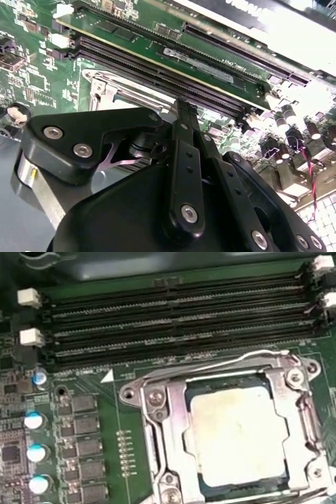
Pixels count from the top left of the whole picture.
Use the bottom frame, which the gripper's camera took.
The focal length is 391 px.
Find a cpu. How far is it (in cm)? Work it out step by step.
Position in the image: (236, 435)
Opposite edges: (186, 444), (285, 427)
Span in pixels = √((285 − 186)² + (444 − 427)²) = 100 px
Real span ≈ 4.8 cm
Depth = focal length × real span / span in pixels = 391 × 4.8 / 100 = 18.8 cm
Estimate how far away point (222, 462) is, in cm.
17.7
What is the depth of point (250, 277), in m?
0.20
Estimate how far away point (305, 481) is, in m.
0.18
